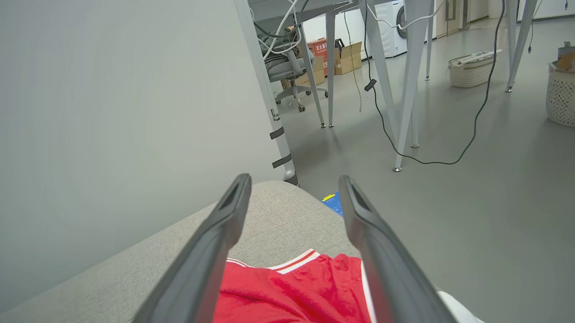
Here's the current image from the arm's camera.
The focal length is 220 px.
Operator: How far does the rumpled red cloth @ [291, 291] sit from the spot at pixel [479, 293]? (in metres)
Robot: 0.763 meters
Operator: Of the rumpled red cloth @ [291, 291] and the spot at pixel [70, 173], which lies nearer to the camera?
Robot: The rumpled red cloth @ [291, 291]
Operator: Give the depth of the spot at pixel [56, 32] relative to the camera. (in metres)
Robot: 0.385 meters
